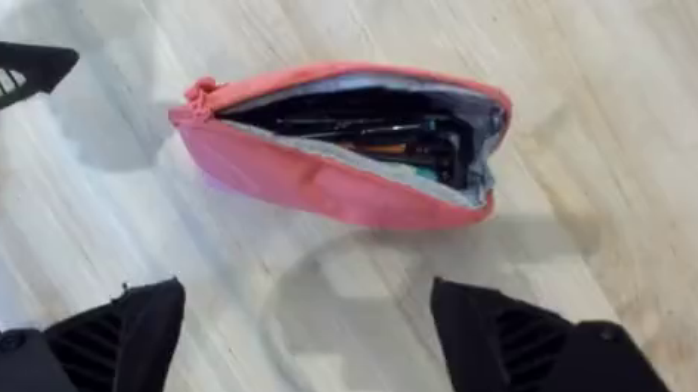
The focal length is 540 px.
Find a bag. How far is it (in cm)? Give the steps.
Pixel: (402, 171)
Edges: (172, 109), (486, 164)
Apparent span = √((486 − 172)² + (164 − 109)²) = 319 px
Actual span ≈ 21.4 cm
Depth = focal length × actual span ÷ apparent span = 540 × 21.4 ÷ 319 = 36.2 cm
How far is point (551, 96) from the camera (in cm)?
39.1
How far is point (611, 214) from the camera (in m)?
0.39
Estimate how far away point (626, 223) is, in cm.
39.3
